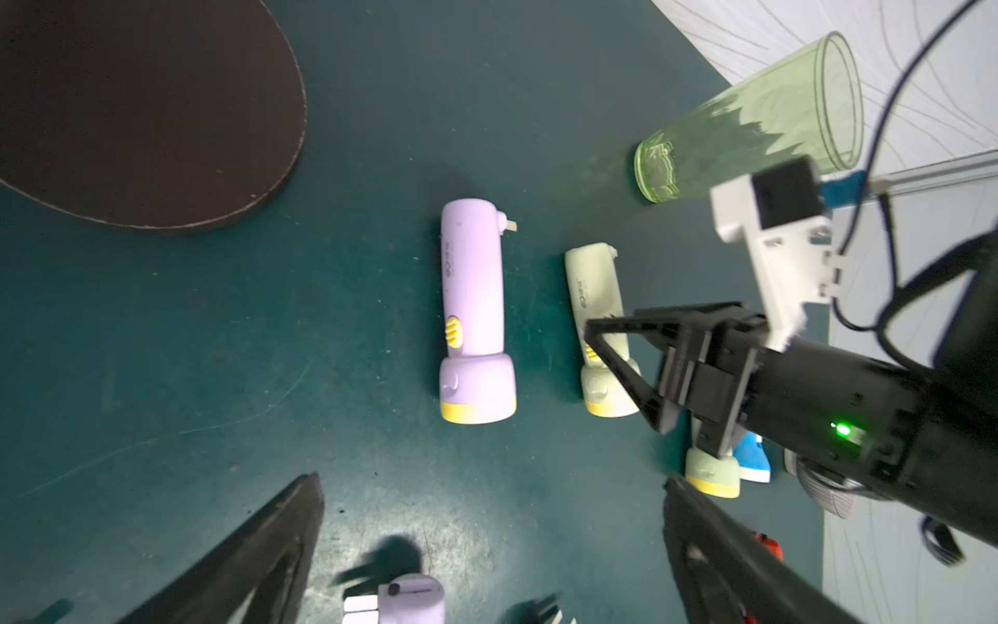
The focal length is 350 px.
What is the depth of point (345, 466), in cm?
19.4
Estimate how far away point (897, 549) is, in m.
0.53
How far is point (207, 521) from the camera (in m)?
0.16
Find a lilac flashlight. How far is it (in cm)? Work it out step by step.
Location: (475, 307)
Endpoints: (472, 198), (478, 423)
Apparent size = √((478 - 472)² + (423 - 198)²) = 225 px
Actual size ≈ 12.0 cm
Distance = focal length × actual size / apparent size = 350 × 12.0 / 225 = 18.7 cm
